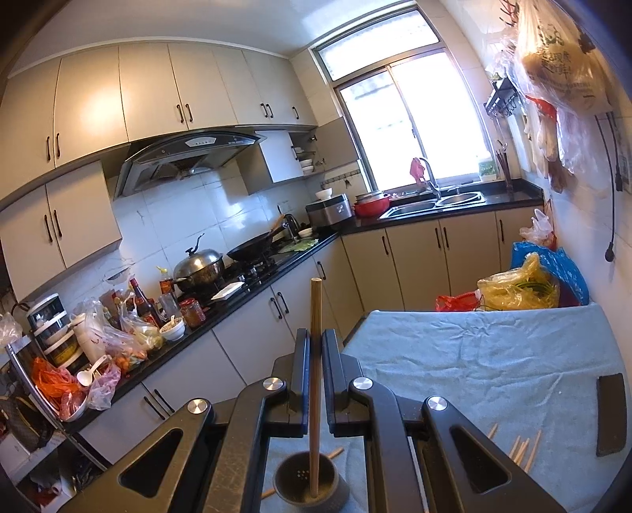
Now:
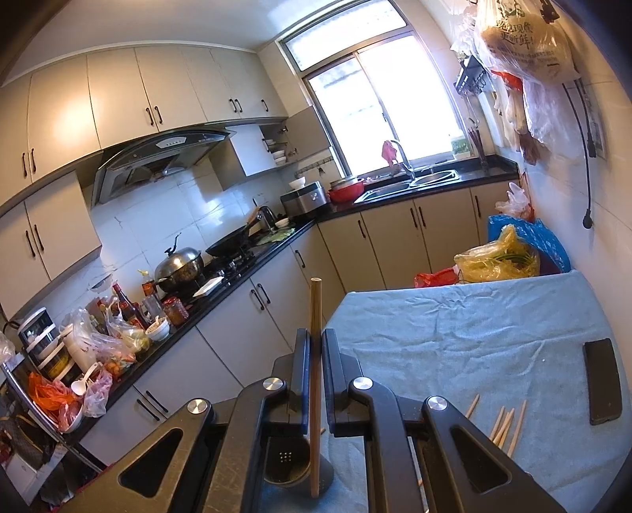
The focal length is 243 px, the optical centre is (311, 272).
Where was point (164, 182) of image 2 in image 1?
[190, 180]
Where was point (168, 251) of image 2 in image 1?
[189, 251]
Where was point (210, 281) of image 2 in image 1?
[229, 286]
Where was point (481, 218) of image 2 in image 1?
[504, 243]
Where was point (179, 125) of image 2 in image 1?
[209, 125]
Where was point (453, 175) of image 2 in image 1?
[479, 197]
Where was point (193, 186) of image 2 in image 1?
[218, 187]
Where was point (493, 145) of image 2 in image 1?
[519, 169]
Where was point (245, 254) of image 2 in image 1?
[267, 261]
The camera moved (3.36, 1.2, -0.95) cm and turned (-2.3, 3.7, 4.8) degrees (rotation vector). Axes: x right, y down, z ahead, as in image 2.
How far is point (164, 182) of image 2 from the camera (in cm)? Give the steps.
Same point in image 1: (190, 180)
Lens distortion: too large to triangulate
Depth ≈ 134.8 cm
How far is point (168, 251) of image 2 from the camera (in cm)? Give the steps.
Same point in image 1: (189, 251)
Lens distortion: too large to triangulate
Depth ≈ 114.5 cm
